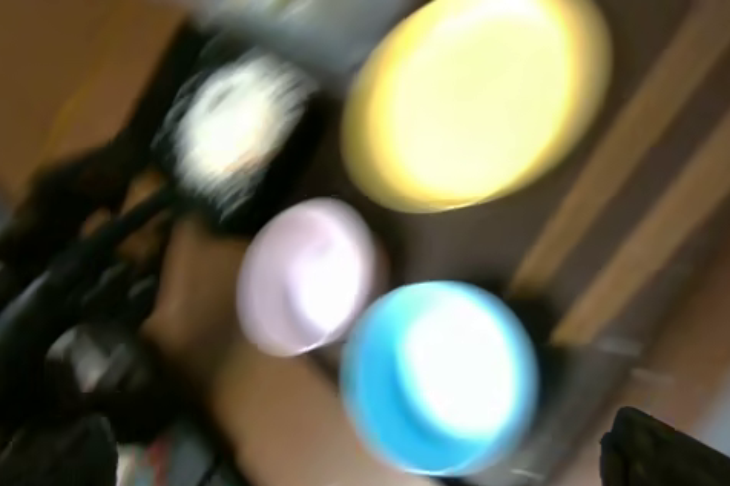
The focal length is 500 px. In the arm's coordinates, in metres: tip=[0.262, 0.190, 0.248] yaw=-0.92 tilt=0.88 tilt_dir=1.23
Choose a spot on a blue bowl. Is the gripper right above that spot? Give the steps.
Blue bowl: at (440, 376)
Where the gripper would land: (586, 426)
Error right in the image ~ -0.093 m
Error up in the image ~ 0.033 m
Image right, in the arm's axes = (cos(yaw), sin(yaw)) = (cos(-0.92), sin(-0.92)) = (0.606, -0.796)
Image up, in the arm's axes = (-sin(yaw), cos(yaw)) = (0.796, 0.606)
Move = error right * image right + error up * image up = -0.093 * (0.606, -0.796) + 0.033 * (0.796, 0.606) = (-0.030, 0.094) m
Goal = tip + move = (0.262, 0.190) + (-0.030, 0.094) = (0.232, 0.284) m
Length of the move = sqrt((-0.030)**2 + 0.094**2) = 0.099 m
Lined up (within 0.02 m)? 0.099 >= 0.02, so no
